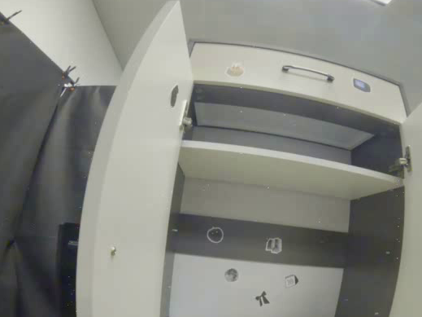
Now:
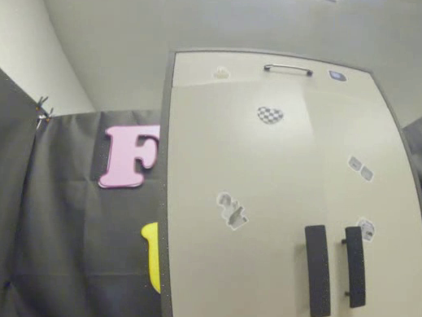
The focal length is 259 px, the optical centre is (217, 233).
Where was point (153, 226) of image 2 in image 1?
hidden
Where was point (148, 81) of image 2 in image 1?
hidden
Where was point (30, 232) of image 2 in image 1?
[40, 197]
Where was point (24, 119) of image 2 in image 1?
[49, 87]
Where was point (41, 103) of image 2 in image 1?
[68, 72]
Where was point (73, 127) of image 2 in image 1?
[95, 98]
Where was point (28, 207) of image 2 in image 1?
[41, 172]
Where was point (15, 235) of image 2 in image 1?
[26, 198]
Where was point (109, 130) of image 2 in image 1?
hidden
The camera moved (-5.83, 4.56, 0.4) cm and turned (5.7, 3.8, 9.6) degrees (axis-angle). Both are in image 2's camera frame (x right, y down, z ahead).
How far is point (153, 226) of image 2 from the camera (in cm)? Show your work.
Same point in image 1: hidden, so can't triangulate
Depth by eye: about 94.4 cm
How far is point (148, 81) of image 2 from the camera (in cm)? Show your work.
Same point in image 1: hidden, so can't triangulate
Depth by eye: about 203.5 cm
